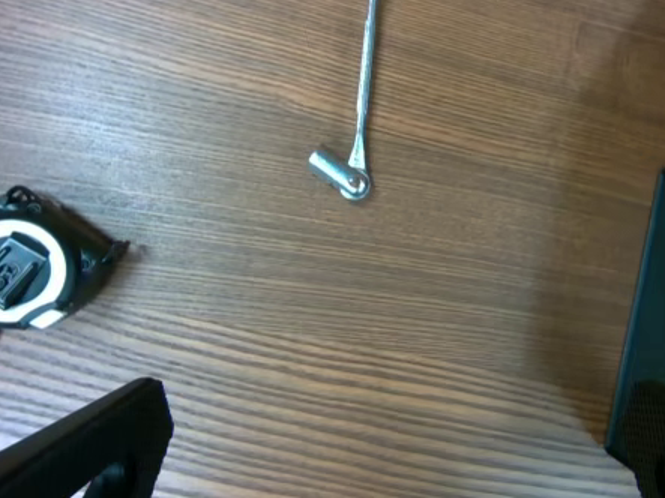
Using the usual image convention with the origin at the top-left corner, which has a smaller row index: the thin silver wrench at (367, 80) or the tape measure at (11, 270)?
The thin silver wrench.
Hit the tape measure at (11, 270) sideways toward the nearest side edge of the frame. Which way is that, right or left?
Left.
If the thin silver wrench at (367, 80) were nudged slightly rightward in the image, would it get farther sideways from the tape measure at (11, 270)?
Yes.
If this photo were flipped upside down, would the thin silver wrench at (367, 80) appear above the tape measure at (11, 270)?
No.
